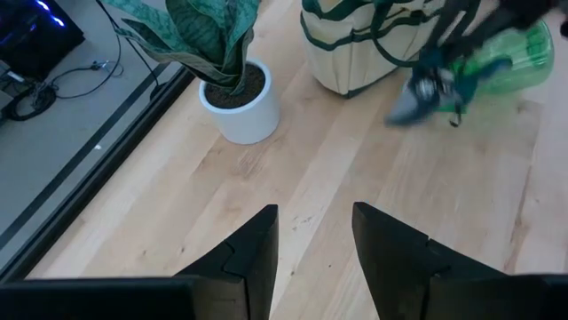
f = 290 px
The gardening bag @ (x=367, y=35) sideways from the fingers: how far?
3 inches right
How far ahead of the fingertips, along the gripper's axis, is the gardening bag?
approximately 10 inches
Vertical offset of the gardening bag w.r.t. gripper axis, end-effector frame.
3 inches up
